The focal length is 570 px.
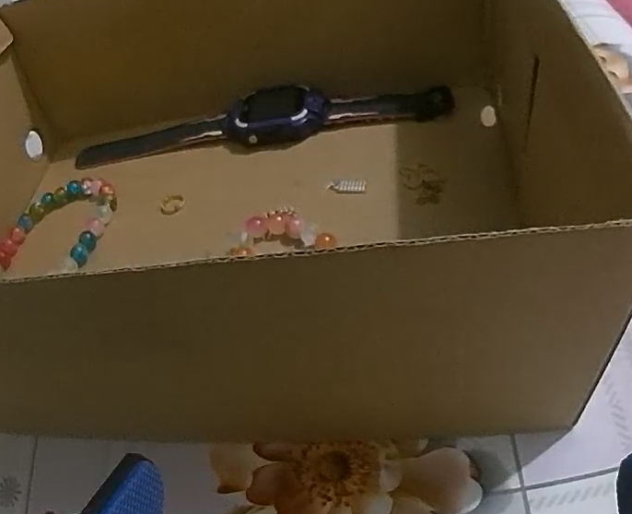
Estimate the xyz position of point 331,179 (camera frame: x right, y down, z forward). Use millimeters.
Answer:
(7, -39, 280)

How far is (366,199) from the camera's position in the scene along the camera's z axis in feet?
0.875

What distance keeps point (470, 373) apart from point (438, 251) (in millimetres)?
55

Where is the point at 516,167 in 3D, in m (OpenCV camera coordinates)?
(0.091, -0.043, 0.249)

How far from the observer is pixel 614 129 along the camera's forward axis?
0.121 m

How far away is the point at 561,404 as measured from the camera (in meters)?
0.163

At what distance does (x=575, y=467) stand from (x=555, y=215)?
8.8cm

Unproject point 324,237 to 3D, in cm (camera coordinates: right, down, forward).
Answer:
(0.4, -0.9, 25.5)

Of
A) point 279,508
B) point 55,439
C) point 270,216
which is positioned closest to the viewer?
point 279,508

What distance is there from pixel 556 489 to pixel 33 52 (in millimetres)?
360

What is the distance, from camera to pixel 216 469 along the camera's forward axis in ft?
0.647

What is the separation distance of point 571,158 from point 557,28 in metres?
0.044

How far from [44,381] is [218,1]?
0.704ft

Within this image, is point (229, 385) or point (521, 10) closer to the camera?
point (229, 385)

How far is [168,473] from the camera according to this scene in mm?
199

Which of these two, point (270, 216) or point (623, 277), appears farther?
point (270, 216)

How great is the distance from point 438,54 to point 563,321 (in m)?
0.217

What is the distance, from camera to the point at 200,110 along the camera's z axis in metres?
0.337

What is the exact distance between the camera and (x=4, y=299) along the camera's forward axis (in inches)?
4.93

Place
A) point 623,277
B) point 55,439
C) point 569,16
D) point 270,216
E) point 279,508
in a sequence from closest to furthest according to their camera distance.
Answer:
point 623,277, point 569,16, point 279,508, point 55,439, point 270,216

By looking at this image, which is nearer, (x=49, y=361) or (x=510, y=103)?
(x=49, y=361)

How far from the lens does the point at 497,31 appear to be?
258mm

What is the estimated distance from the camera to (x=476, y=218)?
247 millimetres
